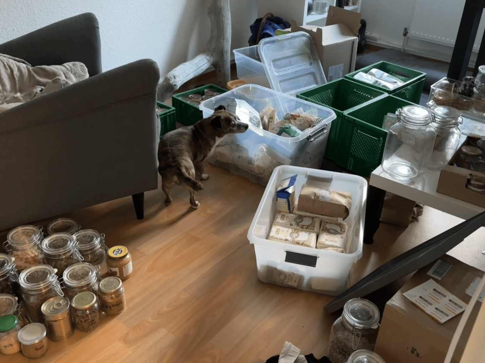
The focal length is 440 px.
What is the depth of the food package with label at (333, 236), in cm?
168.0
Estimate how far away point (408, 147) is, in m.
1.758
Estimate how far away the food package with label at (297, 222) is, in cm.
175.1
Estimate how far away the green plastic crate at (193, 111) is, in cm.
276.6
